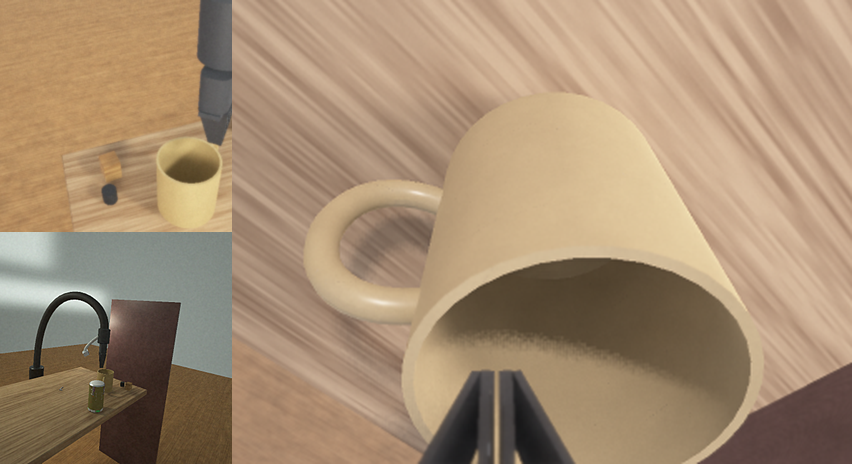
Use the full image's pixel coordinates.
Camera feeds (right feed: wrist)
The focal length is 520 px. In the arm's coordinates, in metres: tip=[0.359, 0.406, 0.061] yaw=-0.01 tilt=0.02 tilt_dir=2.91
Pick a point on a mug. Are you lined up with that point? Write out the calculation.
Mug: pixel (572, 323)
Going straight down, the gripper lands at: (502, 136)
Offset right in the image ≈ 0.029 m
Offset up in the image ≈ -0.068 m
Image right, in the arm's axes = (cos(yaw), sin(yaw)) = (cos(-0.01), sin(-0.01)) = (1.000, -0.010)
Image up, in the arm's axes = (-sin(yaw), cos(yaw)) = (0.010, 1.000)
Move = offset right × image right + offset up × image up = 0.029 × (1.000, -0.010) + (-0.068) × (0.010, 1.000) = (0.028, -0.068) m
New position = tip + move = (0.359, 0.406) + (0.028, -0.068) = (0.387, 0.338) m
Distance to move = √(0.028² + (-0.068)²) = 0.074 m
Lined up (within 0.02 m)? 0.074 ≥ 0.02, so no
